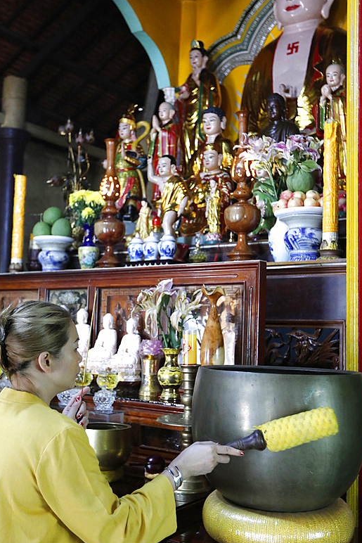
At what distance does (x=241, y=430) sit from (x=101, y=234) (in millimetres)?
1712

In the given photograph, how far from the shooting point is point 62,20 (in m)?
5.58

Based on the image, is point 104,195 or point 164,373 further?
point 104,195

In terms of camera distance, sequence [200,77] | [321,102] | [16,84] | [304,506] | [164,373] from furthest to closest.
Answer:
[16,84] → [200,77] → [321,102] → [164,373] → [304,506]

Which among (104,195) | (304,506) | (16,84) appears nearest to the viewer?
(304,506)

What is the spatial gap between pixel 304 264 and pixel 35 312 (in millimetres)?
1201

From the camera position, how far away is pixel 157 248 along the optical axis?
2.58m

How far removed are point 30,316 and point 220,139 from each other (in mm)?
2821

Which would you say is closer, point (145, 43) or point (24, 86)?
point (145, 43)

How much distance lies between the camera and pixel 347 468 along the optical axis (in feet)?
3.60

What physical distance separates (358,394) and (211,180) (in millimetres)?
2257

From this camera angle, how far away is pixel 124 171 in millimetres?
3967

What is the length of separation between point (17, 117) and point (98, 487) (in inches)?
196

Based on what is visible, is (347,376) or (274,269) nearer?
(347,376)

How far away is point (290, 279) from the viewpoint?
2.07m

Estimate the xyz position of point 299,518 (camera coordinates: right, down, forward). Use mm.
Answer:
(221, 461, 1100)

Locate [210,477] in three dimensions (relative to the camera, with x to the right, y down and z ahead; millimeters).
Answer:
(60, 415, 1188)

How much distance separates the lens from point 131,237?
3110 mm

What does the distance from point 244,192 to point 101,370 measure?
86 cm

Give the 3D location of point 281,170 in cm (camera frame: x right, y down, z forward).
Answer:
(45, -45, 263)

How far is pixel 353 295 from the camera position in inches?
67.6

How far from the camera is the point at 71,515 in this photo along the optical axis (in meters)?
0.95

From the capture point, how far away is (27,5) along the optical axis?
5.32 m
